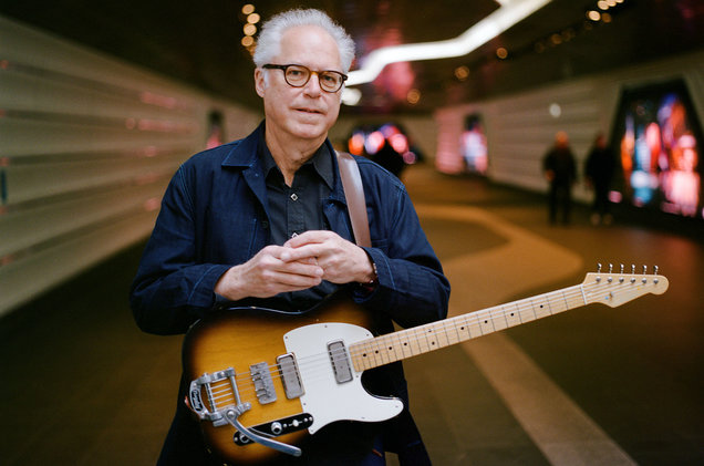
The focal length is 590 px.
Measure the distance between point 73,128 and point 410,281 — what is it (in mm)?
7825

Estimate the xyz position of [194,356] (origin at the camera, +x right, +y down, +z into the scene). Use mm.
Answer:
(-394, 309, 1466)

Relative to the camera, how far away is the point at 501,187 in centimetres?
2061

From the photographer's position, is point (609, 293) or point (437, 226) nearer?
point (609, 293)

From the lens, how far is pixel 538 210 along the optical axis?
1377cm

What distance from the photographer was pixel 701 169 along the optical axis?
31.9 ft

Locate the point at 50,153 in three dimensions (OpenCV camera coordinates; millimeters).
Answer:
(-3752, -991, 7305)

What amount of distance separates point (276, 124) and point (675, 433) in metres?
3.24

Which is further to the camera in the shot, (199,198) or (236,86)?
(236,86)

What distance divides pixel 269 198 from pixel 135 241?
10227mm

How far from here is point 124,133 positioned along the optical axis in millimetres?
10281

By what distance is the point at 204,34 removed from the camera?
7156 millimetres

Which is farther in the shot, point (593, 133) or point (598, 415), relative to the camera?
point (593, 133)

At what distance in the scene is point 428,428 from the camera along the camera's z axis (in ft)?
12.0

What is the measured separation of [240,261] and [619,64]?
11.7 metres

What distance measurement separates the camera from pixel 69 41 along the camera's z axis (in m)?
7.72

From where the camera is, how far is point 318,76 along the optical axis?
4.86 ft

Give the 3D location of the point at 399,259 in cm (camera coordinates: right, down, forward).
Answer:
(12, 7, 156)

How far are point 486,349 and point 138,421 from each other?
2847 mm

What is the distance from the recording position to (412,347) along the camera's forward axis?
1.59 metres

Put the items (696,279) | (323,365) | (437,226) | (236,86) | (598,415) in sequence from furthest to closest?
(236,86) → (437,226) → (696,279) → (598,415) → (323,365)

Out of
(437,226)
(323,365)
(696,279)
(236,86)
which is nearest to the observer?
(323,365)

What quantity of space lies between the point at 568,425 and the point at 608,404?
452mm
